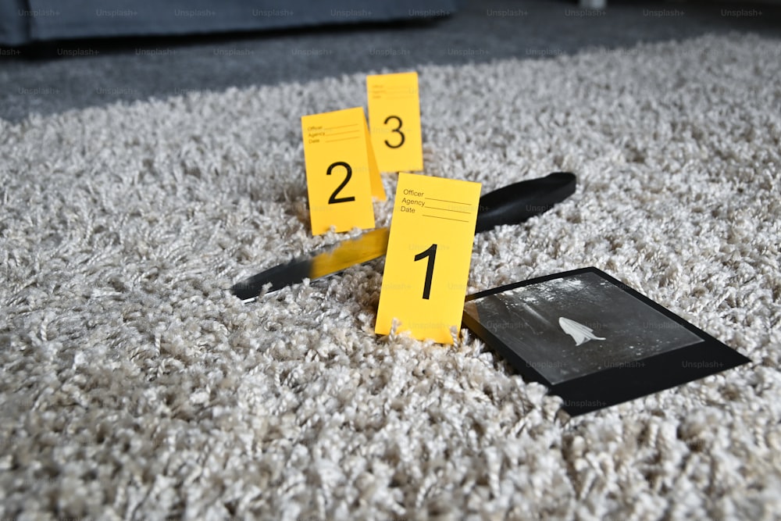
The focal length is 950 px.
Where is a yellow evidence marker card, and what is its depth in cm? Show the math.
Position in the image: (429, 257)
Edge pixels: (415, 337), (441, 177)
Apparent span = sqrt((441 - 415)^2 + (337 - 177)^2) = 162 px
Actual span: about 8.4 cm
Depth = focal length * actual span / apparent span = 950 * 8.4 / 162 = 49.3 cm
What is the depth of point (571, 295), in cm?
52.2
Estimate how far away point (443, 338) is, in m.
0.49
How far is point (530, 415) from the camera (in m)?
0.44
